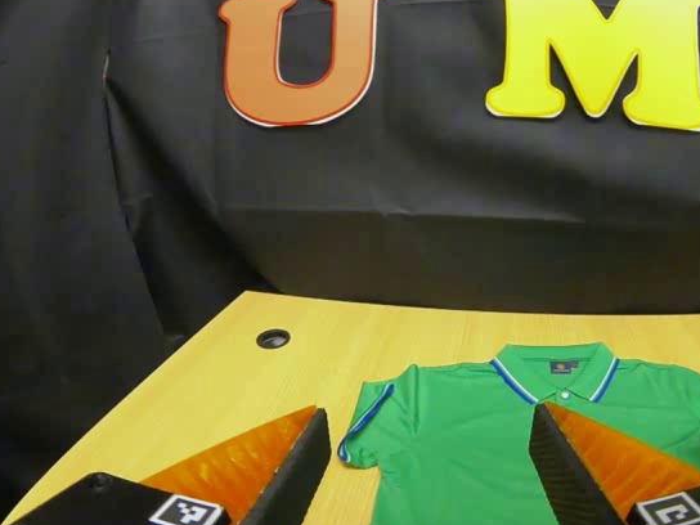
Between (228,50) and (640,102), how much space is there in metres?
0.636

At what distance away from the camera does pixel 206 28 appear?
1.869 feet

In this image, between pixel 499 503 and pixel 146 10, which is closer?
pixel 499 503

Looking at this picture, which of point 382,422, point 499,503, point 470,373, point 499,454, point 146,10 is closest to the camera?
point 499,503

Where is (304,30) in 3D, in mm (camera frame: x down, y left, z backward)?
(-394, 89, -533)

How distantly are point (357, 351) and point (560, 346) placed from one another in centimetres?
27.6

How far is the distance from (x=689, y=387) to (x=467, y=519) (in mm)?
321

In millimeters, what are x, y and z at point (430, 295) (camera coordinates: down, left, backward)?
(60, -128, -649)

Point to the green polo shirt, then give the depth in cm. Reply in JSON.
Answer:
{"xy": [469, 498], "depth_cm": 29.4}

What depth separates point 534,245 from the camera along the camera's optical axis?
1.802 ft

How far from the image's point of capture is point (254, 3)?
0.532m

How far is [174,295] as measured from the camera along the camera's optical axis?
77.4 cm

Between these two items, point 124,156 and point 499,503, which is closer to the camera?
point 499,503

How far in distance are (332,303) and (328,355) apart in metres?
0.160

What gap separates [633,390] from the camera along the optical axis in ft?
1.224

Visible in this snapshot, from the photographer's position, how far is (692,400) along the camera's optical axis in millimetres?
322

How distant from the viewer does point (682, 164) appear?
41.5 centimetres

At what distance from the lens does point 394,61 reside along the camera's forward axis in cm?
51.0
